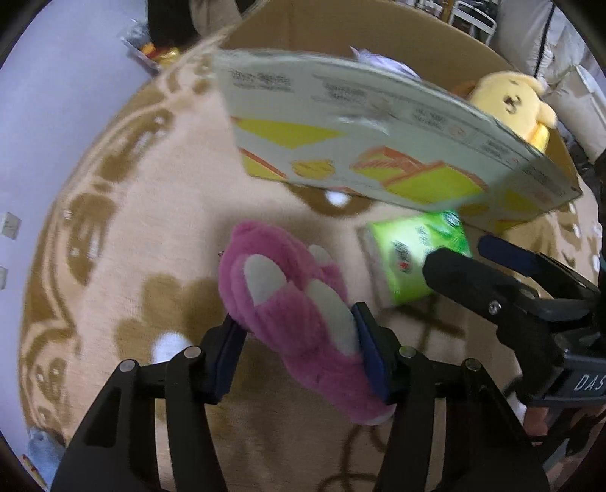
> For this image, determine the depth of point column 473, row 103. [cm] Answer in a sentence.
From the viewpoint of this photo, point column 473, row 103 is 9.9 cm away.
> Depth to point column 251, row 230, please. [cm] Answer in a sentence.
The range from the camera to point column 251, row 230 is 10.6 cm.
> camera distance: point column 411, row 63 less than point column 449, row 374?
No.
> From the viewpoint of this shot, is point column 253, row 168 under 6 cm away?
No.
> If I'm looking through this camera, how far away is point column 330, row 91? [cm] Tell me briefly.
Point column 330, row 91 is at a depth of 7.9 cm.
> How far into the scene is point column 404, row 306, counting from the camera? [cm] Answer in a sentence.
The picture puts point column 404, row 306 at a depth of 15.0 cm.
